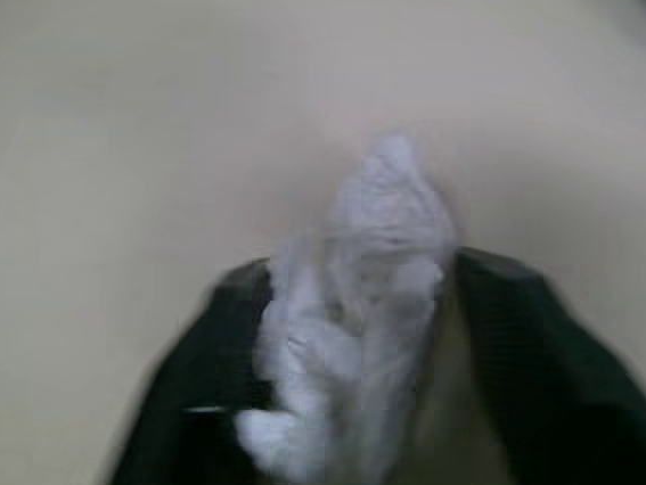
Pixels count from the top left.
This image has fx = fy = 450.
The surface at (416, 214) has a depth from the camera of 10.1 centimeters.
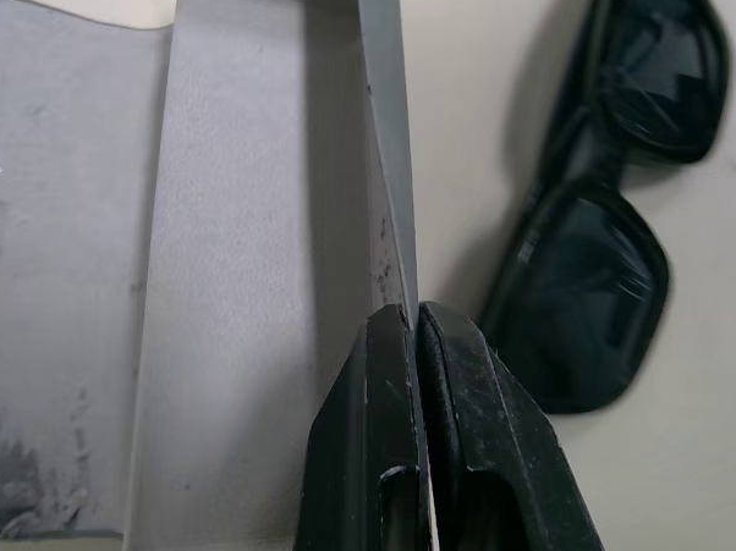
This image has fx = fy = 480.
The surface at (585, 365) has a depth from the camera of 13.0 centimeters.
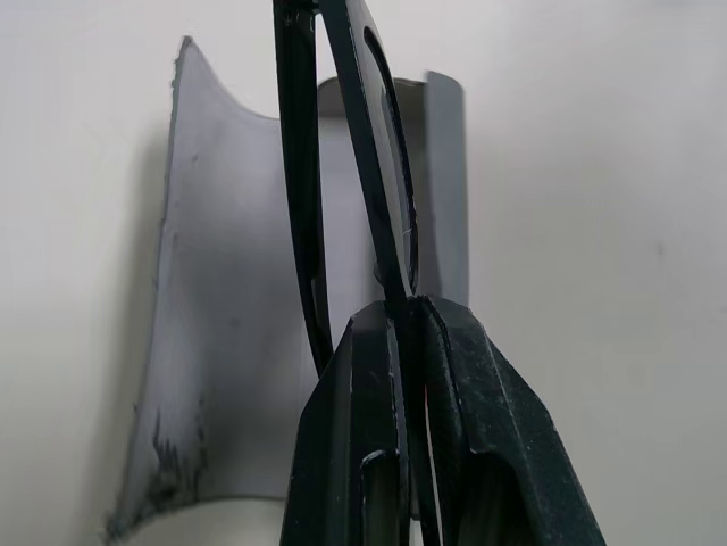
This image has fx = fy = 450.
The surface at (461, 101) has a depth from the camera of 18.4 centimeters.
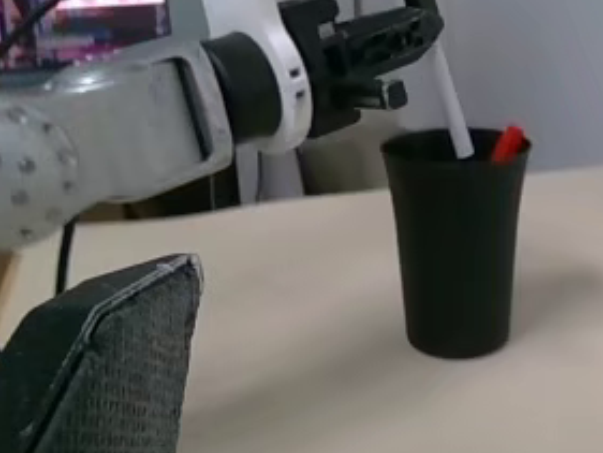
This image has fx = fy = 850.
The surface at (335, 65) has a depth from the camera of 39.4 centimeters.
